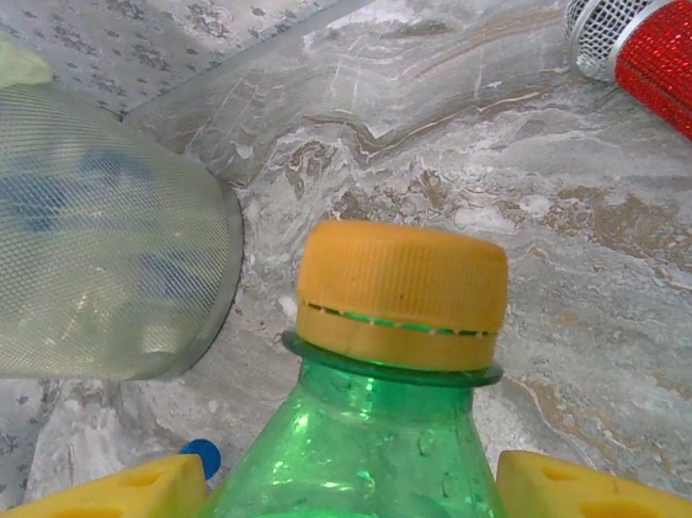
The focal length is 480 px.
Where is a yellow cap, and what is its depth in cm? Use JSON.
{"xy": [402, 295], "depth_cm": 5.7}
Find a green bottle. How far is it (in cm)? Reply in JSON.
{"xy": [363, 491], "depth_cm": 6.1}
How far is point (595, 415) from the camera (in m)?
0.221
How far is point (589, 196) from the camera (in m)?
0.244
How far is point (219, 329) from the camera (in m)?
0.416
